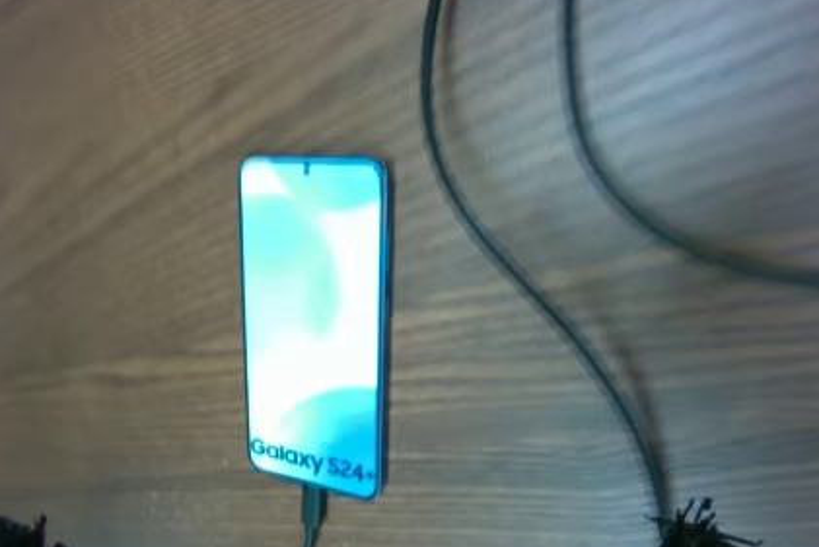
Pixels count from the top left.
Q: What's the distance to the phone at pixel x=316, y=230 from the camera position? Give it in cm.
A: Somewhere near 28.3 cm.
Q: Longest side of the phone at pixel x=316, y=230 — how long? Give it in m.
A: That's around 0.158 m.
